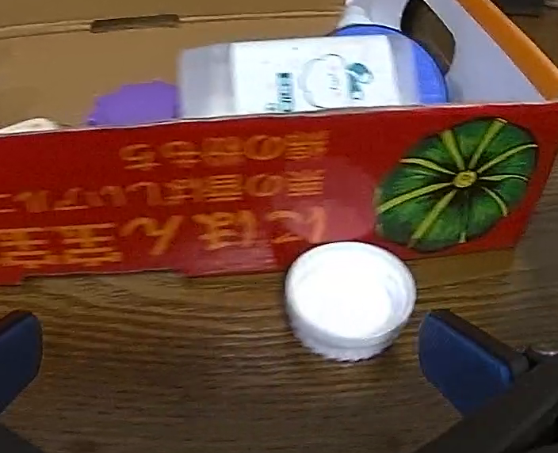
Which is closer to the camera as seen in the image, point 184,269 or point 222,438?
point 222,438

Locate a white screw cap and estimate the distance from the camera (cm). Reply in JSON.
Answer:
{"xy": [350, 302], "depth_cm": 18.9}

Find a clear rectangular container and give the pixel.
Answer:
[299, 77]

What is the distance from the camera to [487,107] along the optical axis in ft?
0.57

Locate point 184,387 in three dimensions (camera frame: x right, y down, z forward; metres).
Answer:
(-0.029, 0.052, 0.182)

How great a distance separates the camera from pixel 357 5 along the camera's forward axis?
1.213ft

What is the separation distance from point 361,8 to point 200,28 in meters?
0.11

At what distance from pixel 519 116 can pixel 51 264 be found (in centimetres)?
16.6

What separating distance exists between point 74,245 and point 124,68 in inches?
6.80

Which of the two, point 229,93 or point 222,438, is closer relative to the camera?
point 222,438

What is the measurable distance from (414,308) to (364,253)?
2.9 centimetres

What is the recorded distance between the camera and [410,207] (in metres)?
0.20

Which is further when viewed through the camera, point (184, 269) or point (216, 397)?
point (184, 269)

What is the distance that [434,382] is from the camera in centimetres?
13.3

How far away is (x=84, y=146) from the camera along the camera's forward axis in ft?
0.53

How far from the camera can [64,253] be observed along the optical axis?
194 millimetres

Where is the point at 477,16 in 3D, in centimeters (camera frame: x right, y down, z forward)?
(8.9, -9.0, 23.8)

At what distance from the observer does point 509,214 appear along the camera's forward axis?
21.2 cm

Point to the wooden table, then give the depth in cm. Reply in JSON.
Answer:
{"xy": [156, 354], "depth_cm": 19.0}

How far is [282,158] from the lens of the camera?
17.6 centimetres

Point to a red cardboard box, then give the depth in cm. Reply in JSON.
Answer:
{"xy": [132, 188], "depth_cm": 17.6}
